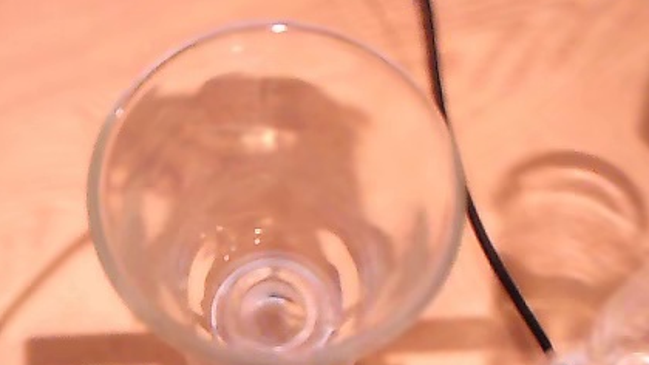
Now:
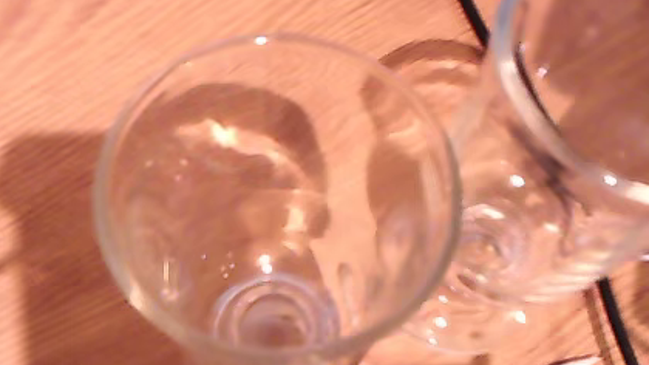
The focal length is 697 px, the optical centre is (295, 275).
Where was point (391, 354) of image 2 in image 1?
out of view
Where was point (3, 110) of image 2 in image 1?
[83, 312]
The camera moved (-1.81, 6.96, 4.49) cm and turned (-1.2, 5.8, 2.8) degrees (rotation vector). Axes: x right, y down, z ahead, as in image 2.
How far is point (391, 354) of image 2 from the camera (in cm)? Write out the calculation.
Match in image 1: out of view, so can't triangulate
Depth ≈ 24.0 cm
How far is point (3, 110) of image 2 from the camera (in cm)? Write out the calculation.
Match in image 1: (83, 312)
Lens distortion: small
Without the rotation = (83, 312) rotated by (1.2, -5.8, -2.8) degrees = (5, 311)
Shift in y = 311 - 110 = 201 px
Pixels from centre = 311 - 275 = 36 px
Depth = (focal length × move down - pixels from centre × move ahead) / shift = (697 × 6.96 - 36 × 4.49) / 201 = (4851.12 - 161.64) / 201 = 4689.48 / 201 = 23.3 cm
